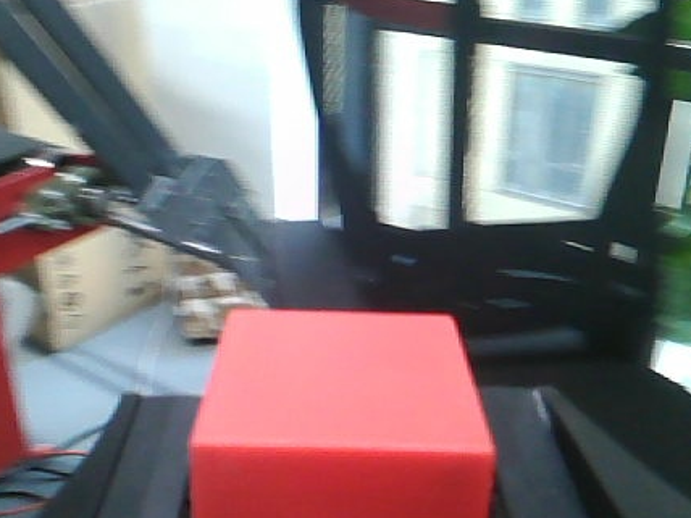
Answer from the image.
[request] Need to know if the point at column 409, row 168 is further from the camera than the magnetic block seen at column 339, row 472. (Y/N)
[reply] Y
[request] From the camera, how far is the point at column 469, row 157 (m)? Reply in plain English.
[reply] From where the picture was taken, the point at column 469, row 157 is about 1.030 metres away.
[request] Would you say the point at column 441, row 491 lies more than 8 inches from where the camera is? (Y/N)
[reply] N
